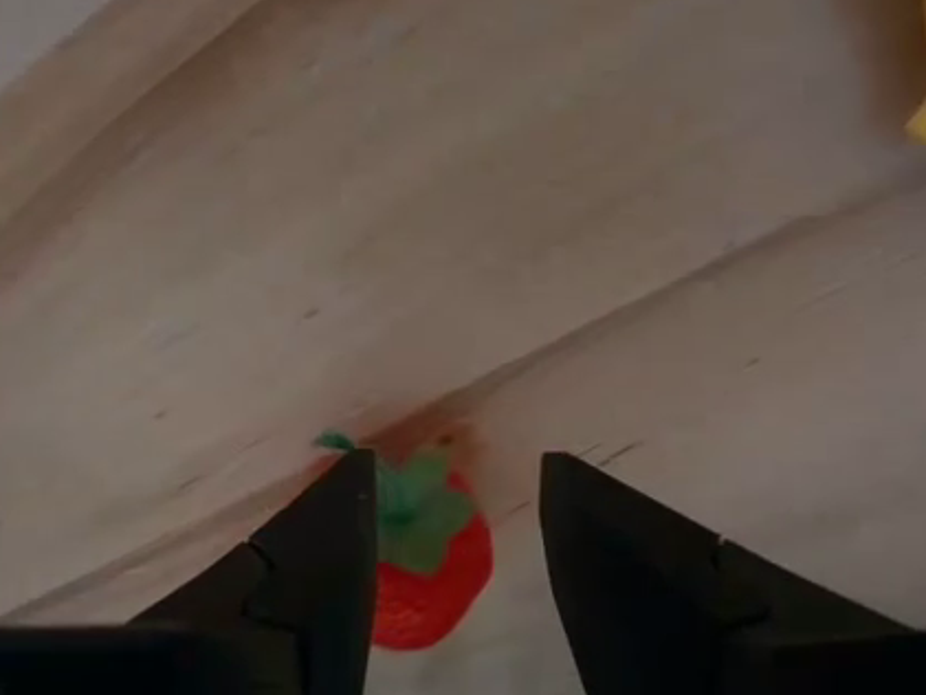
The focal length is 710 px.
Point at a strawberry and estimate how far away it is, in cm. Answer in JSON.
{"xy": [436, 537], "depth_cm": 13.0}
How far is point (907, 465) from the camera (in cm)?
15.2
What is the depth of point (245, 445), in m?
0.158
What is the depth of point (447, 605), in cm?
13.0
